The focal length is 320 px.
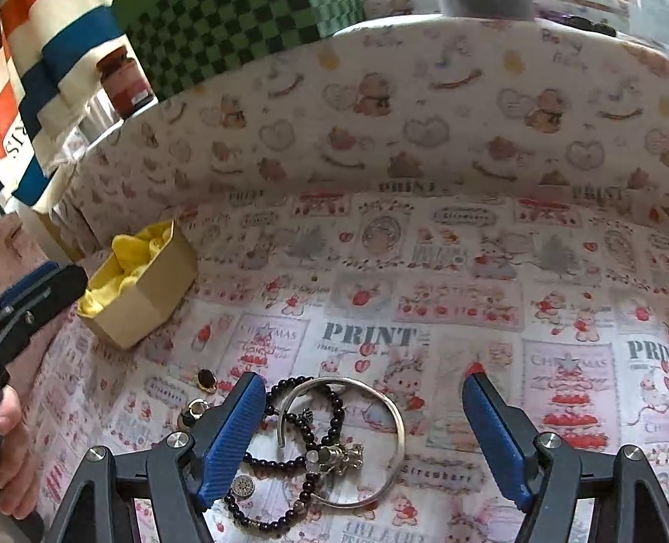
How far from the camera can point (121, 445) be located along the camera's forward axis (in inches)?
6.12

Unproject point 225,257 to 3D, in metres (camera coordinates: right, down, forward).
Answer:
(-0.094, -0.013, 0.259)

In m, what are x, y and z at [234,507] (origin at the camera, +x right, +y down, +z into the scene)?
(-0.053, 0.115, 0.118)

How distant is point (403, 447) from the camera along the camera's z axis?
121 millimetres

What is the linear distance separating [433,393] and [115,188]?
1.669 feet

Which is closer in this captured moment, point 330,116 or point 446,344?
point 446,344

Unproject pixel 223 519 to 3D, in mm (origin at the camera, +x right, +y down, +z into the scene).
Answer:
(-61, 124, 116)

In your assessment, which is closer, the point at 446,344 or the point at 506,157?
the point at 446,344

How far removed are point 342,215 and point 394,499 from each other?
0.197m

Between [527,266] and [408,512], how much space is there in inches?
5.96

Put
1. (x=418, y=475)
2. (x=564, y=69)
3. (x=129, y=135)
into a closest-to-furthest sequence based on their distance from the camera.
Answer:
(x=418, y=475) < (x=564, y=69) < (x=129, y=135)

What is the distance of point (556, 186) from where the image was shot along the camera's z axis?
0.684 feet

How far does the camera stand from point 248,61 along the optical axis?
0.192 m

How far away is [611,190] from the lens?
0.183 m

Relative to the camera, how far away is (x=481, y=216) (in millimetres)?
201

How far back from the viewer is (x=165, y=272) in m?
0.217

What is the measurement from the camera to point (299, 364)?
17.0 cm

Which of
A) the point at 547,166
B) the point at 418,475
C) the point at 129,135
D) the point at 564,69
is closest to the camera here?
the point at 418,475

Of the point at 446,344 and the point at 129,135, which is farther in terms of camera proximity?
the point at 129,135

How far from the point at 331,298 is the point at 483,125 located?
6.72 inches

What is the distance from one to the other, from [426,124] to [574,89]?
0.396 ft

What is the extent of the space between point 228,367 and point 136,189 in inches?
13.86

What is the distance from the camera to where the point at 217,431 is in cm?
7.6
